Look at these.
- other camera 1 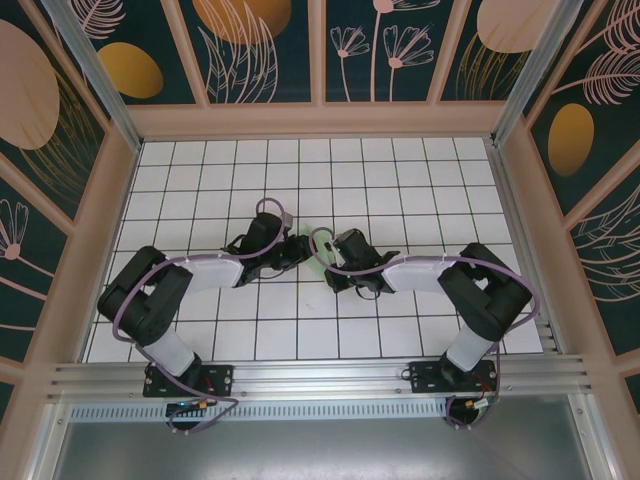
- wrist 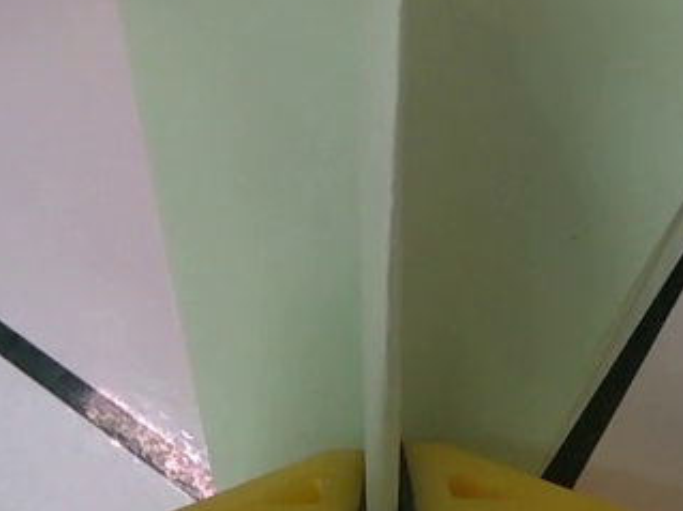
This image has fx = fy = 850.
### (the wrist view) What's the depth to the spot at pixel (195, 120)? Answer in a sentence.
The estimated depth of the spot at pixel (195, 120) from the camera is 10.6 centimeters.

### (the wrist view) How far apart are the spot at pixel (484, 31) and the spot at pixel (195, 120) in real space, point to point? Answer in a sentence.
The direct distance between the spot at pixel (484, 31) and the spot at pixel (195, 120) works out to 3.8 centimeters.

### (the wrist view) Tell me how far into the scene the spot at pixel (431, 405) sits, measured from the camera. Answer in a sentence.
Looking through the camera, the spot at pixel (431, 405) is about 9.8 centimeters away.

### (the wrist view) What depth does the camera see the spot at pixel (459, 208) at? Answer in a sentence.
The scene depth at the spot at pixel (459, 208) is 9.6 centimeters.

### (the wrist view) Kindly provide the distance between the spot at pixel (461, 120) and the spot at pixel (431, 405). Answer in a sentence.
The straight-line distance between the spot at pixel (461, 120) and the spot at pixel (431, 405) is 3.3 centimeters.

